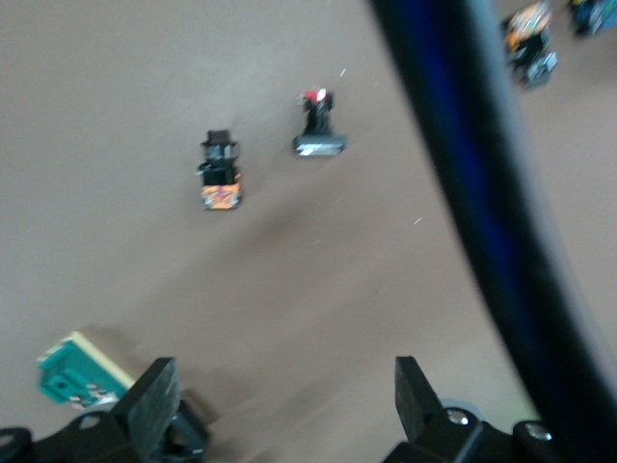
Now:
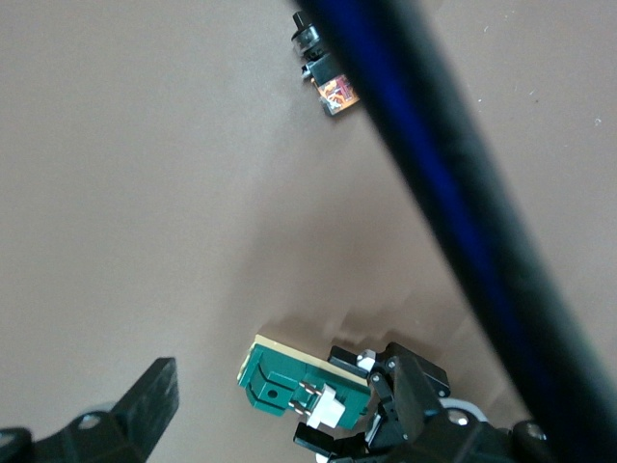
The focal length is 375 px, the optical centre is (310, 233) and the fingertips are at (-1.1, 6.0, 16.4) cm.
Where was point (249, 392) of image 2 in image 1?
[43, 376]
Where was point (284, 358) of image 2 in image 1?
[88, 360]
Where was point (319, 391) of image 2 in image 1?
[103, 395]
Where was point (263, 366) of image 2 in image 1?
[66, 360]
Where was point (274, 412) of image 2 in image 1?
[55, 399]
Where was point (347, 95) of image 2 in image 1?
[222, 200]
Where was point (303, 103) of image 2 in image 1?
[190, 185]
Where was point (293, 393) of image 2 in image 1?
[80, 390]
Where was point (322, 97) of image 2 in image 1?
[203, 194]
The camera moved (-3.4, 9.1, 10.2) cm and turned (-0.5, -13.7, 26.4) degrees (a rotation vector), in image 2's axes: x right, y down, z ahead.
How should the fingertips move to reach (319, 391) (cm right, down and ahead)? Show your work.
Same point in image 1: (103, 395)
Lens distortion: small, but the parallax is too slight for a reliable depth
Estimated depth ≈ 33.1 cm
Right of the camera ≈ 0.8 cm
Down from the camera ≈ 14.1 cm
From the fingertips = (right, down, depth) − fingertips = (0.8, 14.1, 33.1) − (-1.1, 6.0, 16.4) = (1.9, 8.1, 16.7) cm
Between the fingers? no
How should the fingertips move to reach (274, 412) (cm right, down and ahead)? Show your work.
Same point in image 1: (55, 399)
Lens distortion: small, but the parallax is too slight for a reliable depth
Estimated depth ≈ 32.5 cm
Right of the camera ≈ -3.2 cm
Down from the camera ≈ 15.7 cm
From the fingertips = (right, down, depth) − fingertips = (-3.2, 15.7, 32.5) − (-1.1, 6.0, 16.4) = (-2.1, 9.7, 16.1) cm
Between the fingers? no
